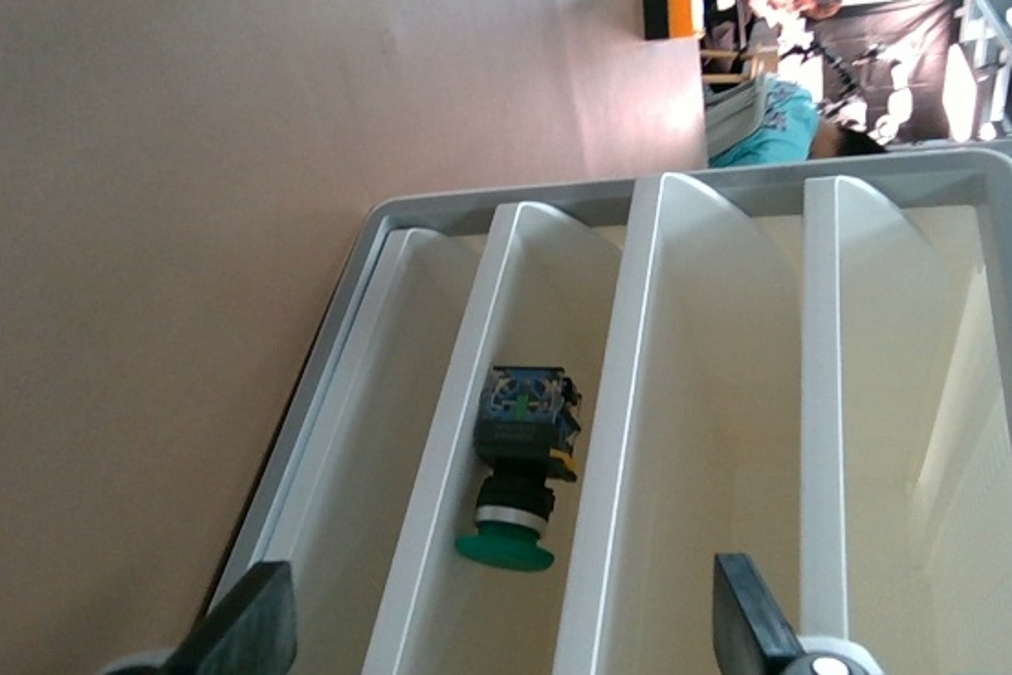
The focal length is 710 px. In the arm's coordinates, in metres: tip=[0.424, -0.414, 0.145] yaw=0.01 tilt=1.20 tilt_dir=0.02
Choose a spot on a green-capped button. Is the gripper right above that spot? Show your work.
Green-capped button: pixel (519, 472)
Spot straight below the gripper: (70, 501)
Error right in the image ≈ 0.113 m
Error up in the image ≈ -0.015 m (measured parallel to the ground, though from here the point appears above the landing spot)
Image right, in the arm's axes = (cos(yaw), sin(yaw)) = (cos(0.01), sin(0.01)) = (1.000, 0.010)
Image up, in the arm's axes = (-sin(yaw), cos(yaw)) = (-0.010, 1.000)
Move = error right · image right + error up · image up = 0.113 · (1.000, 0.010) + (-0.015) · (-0.010, 1.000) = (0.113, -0.014) m
New position = tip + move = (0.424, -0.414) + (0.113, -0.014) = (0.537, -0.428) m
Length of the move = √(0.113² + (-0.014)²) = 0.114 m
Lined up (within 0.02 m)? 0.114 ≥ 0.02, so no
